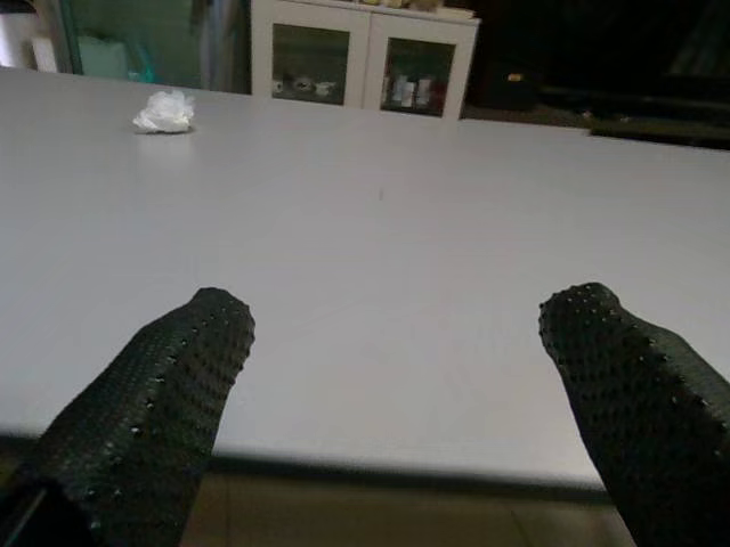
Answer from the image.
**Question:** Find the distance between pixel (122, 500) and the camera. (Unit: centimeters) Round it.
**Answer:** Looks like 6 cm.

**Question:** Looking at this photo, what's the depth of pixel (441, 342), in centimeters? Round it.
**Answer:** About 22 cm.

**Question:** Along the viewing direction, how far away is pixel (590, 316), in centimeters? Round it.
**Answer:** Roughly 9 cm from the viewpoint.

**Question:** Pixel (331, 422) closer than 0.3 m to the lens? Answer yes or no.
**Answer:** Yes.

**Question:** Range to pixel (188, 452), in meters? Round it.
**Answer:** The depth is 0.07 m.

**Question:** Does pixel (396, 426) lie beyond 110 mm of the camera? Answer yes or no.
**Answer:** Yes.

